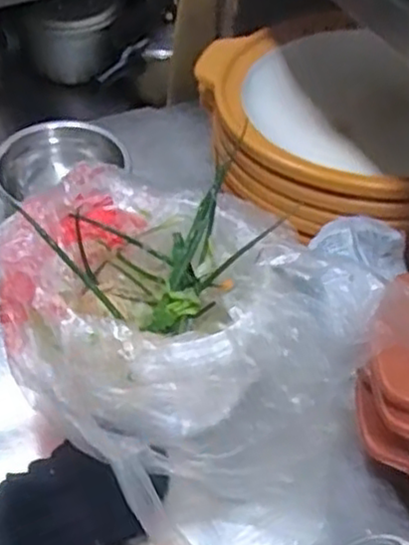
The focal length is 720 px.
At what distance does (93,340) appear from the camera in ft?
1.919

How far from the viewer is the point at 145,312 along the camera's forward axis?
687 mm

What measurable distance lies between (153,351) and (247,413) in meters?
0.120

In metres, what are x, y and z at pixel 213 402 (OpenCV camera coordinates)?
(0.008, 0.119, 0.646)

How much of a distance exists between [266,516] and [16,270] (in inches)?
12.43

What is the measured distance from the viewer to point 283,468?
0.645 m

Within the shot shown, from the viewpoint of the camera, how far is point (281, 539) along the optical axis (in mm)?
622

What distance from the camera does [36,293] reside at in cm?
61.5

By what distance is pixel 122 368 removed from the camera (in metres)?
0.584

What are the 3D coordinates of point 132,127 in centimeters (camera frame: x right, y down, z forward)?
(-11.1, -21.9, 111.9)

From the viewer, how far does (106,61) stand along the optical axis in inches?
89.07

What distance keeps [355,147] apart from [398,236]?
0.170 m

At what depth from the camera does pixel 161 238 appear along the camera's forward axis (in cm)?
71.4

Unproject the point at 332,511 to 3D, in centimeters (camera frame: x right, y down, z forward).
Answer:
(11.5, 21.5, 63.4)

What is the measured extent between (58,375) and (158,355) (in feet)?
0.281

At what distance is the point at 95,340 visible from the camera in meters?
0.584
